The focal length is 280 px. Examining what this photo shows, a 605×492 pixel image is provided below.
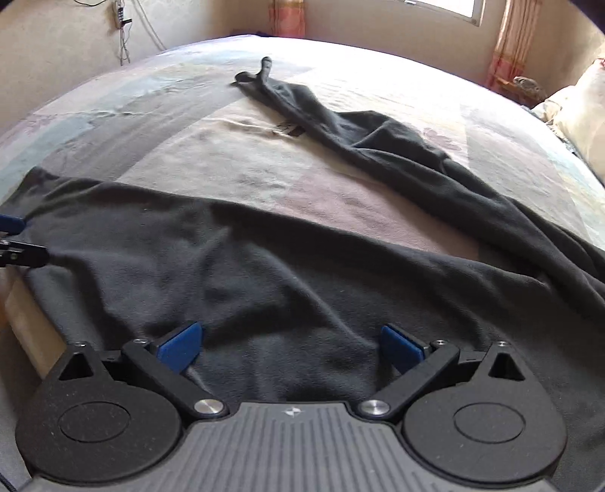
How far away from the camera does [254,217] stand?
199 millimetres

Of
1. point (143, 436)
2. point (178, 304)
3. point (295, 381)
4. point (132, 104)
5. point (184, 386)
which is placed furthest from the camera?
point (132, 104)

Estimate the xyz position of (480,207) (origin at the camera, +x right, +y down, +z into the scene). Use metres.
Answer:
(0.159, -0.045, 0.199)

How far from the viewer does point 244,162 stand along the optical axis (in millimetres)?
262

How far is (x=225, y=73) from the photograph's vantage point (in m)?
0.513

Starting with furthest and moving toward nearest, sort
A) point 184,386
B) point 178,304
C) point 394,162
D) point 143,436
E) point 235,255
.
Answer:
point 394,162 > point 235,255 > point 178,304 > point 184,386 > point 143,436

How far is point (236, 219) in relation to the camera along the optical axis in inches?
7.83

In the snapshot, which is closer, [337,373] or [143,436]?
[143,436]

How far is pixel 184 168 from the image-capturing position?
0.254 meters

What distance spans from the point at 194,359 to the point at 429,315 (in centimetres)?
13.9

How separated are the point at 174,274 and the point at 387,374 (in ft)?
0.453

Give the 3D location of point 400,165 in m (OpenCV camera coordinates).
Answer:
(0.101, -0.091, 0.243)

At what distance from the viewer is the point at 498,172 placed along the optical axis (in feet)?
0.994

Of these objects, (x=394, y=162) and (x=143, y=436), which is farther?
(x=394, y=162)

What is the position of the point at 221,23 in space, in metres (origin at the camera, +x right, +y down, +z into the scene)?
(-0.629, -2.067, 1.737)

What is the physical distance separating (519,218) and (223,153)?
29.3cm

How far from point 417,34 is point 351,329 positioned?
2531 millimetres

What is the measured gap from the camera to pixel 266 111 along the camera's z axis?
0.354 meters

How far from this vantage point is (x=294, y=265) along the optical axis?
0.179 meters

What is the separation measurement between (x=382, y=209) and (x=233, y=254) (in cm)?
13.0

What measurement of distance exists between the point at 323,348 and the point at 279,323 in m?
0.028

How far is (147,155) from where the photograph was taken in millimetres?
273

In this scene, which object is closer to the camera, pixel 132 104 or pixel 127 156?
pixel 127 156
